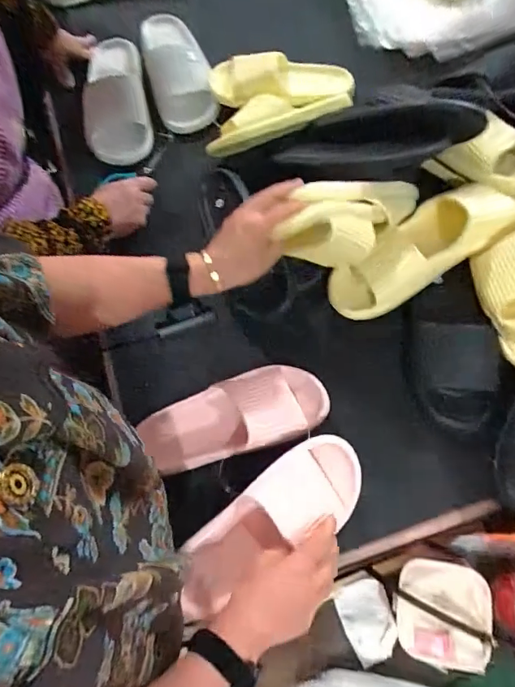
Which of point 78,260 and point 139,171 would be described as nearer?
point 78,260

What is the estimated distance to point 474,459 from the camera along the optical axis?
23.17 inches

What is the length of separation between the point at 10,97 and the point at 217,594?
0.613m

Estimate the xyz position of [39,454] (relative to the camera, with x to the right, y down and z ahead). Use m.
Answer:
(-0.137, 0.070, 0.293)

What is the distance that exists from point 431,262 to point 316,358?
0.663 feet

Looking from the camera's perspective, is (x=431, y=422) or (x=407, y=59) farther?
(x=407, y=59)

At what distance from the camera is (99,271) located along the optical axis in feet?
1.642

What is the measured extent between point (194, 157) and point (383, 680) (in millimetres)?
802

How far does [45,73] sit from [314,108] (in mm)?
526

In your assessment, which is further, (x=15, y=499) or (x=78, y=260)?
(x=78, y=260)

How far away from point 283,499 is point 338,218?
1.080 feet

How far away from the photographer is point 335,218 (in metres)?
0.531

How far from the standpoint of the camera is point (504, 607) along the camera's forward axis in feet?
1.876

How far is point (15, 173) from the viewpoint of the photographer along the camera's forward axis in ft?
1.854

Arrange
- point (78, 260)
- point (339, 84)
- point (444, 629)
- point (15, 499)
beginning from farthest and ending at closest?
point (339, 84)
point (444, 629)
point (78, 260)
point (15, 499)

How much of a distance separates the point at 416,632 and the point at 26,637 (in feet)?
1.664

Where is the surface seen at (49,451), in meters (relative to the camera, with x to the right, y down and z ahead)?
(-0.134, 0.070, 0.301)

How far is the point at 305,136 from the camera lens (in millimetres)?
752

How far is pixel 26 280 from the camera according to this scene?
0.406 meters

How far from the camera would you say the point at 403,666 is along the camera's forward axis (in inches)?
24.25

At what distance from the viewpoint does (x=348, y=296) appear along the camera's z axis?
641mm

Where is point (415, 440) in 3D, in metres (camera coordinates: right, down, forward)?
(0.209, 0.128, 0.615)

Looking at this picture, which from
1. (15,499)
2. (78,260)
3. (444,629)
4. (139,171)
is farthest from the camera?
(139,171)
